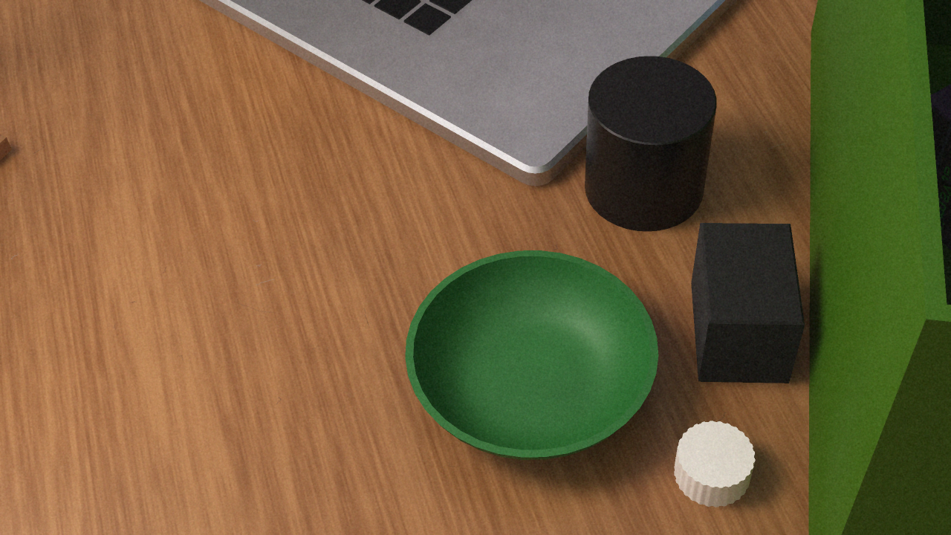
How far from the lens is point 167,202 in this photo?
56.7 cm

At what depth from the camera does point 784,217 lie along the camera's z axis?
21.60 inches

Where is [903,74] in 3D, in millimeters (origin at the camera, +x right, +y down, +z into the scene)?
(121, -55, 367)

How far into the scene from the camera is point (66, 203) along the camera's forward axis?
0.569m

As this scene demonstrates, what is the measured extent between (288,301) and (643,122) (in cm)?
16.1

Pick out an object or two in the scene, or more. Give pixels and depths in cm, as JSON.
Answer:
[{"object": "cap", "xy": [714, 464], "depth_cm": 45.9}, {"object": "block", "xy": [746, 303], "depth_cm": 47.2}]

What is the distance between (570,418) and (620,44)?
20.1 cm

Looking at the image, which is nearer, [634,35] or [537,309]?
[537,309]

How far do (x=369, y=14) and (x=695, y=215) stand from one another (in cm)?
19.0

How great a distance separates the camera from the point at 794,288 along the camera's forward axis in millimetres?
475

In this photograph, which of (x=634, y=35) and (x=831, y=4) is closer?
(x=831, y=4)

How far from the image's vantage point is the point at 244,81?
0.614 meters

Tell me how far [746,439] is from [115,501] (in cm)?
23.1

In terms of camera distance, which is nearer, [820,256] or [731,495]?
[731,495]

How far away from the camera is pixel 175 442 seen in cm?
49.0

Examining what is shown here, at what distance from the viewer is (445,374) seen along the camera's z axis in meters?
0.494

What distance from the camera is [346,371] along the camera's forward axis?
0.507 metres

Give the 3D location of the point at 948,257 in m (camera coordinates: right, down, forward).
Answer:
(0.193, -0.004, 0.528)
